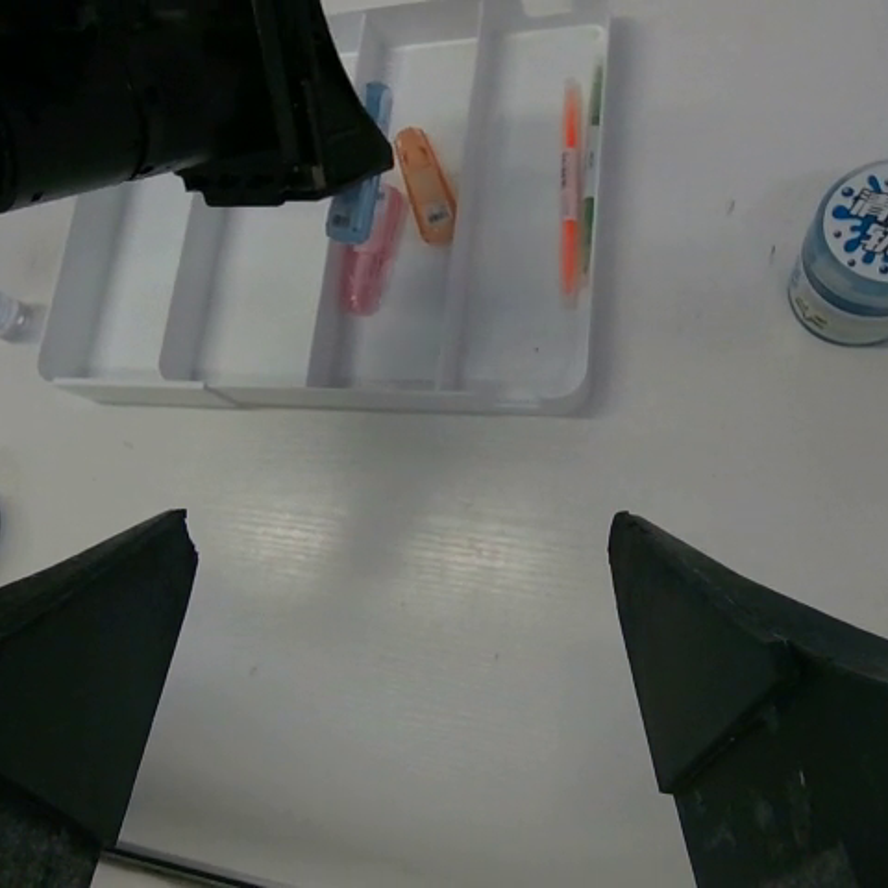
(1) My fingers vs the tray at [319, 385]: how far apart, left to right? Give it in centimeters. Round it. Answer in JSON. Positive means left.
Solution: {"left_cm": 6}
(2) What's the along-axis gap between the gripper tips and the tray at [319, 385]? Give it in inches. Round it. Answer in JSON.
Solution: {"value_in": 9}
